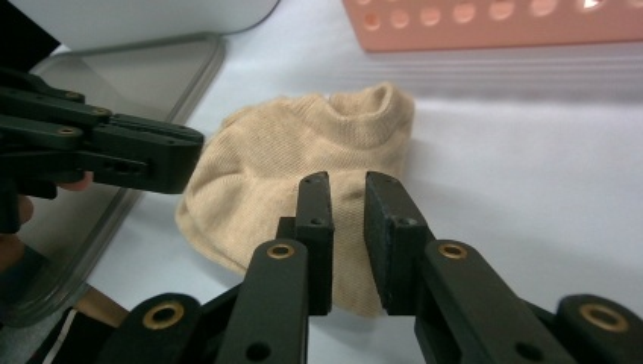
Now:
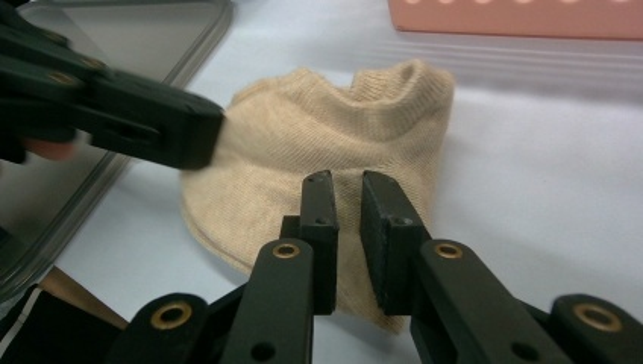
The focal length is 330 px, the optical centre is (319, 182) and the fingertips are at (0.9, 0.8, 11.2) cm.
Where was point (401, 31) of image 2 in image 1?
[368, 52]
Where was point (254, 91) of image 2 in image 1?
[243, 116]
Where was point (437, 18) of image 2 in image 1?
[395, 40]
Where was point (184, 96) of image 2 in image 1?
[168, 131]
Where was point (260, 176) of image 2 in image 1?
[259, 188]
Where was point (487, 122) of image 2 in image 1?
[443, 127]
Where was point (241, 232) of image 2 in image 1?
[244, 241]
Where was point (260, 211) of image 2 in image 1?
[258, 221]
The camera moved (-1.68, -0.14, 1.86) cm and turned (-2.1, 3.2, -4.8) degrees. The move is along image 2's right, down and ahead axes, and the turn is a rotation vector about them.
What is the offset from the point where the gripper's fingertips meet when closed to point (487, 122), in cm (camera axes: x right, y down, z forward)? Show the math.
Match in image 1: (443, 127)
Lens distortion: small
Without the rotation = (443, 127) rotated by (2.1, -3.2, 4.8) degrees = (428, 125)
Disparity in x = 428 − 487 = -59 px
Pixels from centre = 428 − 319 = 109 px
Depth = (focal length × move right − pixels from centre × move ahead) ÷ disparity = (330 × (-1.68) − 109 × 1.86) ÷ (-59) = (-554.4 − 202.74) ÷ (-59) = -757.14 ÷ (-59) = 12.8 cm
Right of the camera = (x − centre x) × depth ÷ focal length = (487 − 319) × 12.8 ÷ 330 = 6.5 cm
Down from the camera = (y − centre y) × depth ÷ focal length = (122 − 182) × 12.8 ÷ 330 = -2.3 cm
From the fingertips = (right, down, depth) − fingertips = (6.5, -2.3, 12.8) − (0.9, 0.8, 11.2) = (5.6, -3.1, 1.6) cm
Between the fingers? no
